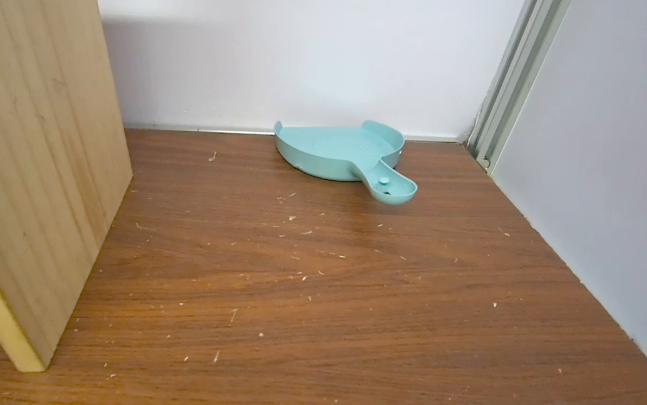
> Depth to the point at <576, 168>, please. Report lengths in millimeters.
Roughly 393 millimeters
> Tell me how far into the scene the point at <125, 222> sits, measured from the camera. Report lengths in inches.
Roughly 11.2 inches
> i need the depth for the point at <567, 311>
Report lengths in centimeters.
Roughly 29.0 centimeters
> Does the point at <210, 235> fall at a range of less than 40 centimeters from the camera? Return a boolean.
True
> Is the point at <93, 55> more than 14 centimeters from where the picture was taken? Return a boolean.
True
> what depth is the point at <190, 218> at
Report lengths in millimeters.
Roughly 306 millimeters
